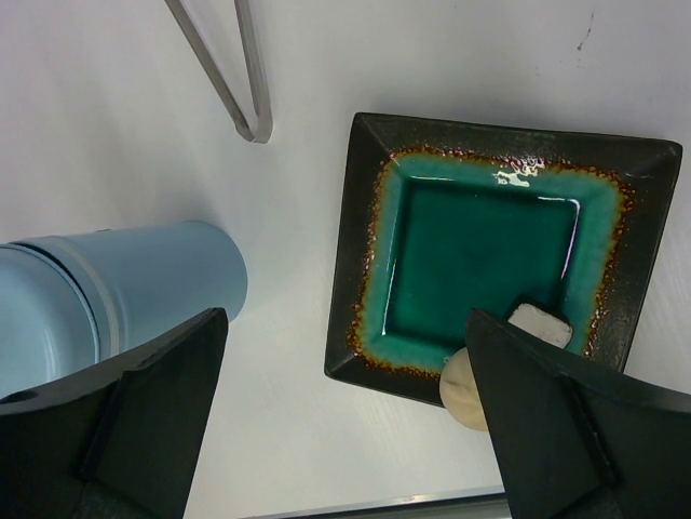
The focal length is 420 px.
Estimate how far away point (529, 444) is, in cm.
9.9
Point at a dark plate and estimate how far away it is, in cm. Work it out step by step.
Position in the image: (464, 216)
Opposite edges: (337, 252), (648, 281)
Span in the image = √((648 − 337)² + (281 − 252)²) = 312 px
True span ≈ 20.7 cm
Depth = focal length × true span / span in the image = 420 × 20.7 / 312 = 27.9 cm
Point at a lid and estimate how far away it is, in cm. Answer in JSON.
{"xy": [49, 340], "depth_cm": 23.5}
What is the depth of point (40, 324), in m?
0.237
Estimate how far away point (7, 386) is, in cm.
23.6
